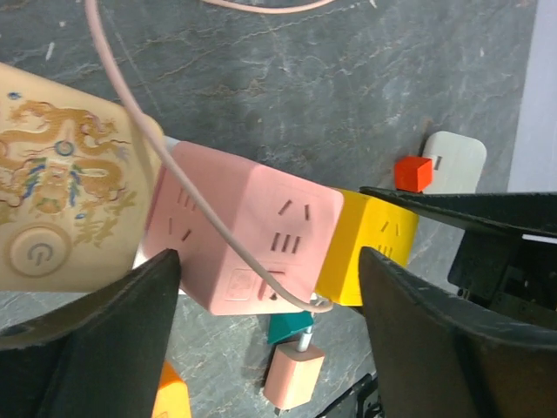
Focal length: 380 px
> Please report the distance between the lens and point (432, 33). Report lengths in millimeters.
Roughly 350 millimeters.
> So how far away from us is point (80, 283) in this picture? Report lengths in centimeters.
Roughly 10.7 centimeters.
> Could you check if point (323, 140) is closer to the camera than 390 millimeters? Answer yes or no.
Yes.
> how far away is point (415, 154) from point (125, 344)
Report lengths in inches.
Roughly 13.7 inches.
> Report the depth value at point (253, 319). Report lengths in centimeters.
Roughly 28.5 centimeters.
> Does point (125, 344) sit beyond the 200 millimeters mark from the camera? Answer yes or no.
No.
